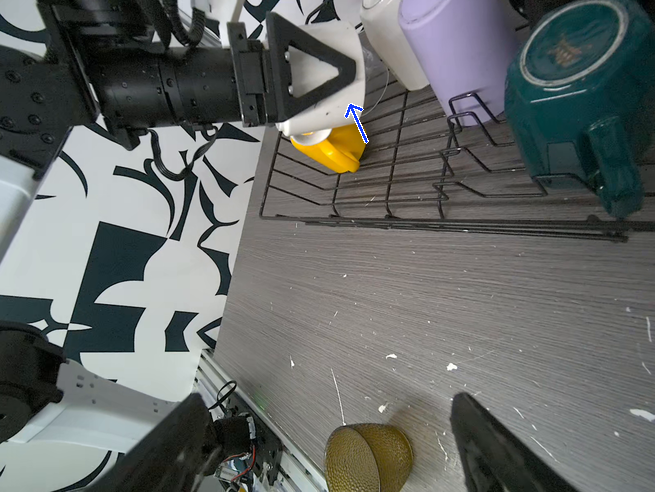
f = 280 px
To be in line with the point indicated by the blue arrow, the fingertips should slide 14 millimetres right.
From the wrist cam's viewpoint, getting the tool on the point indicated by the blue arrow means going up.
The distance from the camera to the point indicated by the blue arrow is 257 millimetres.
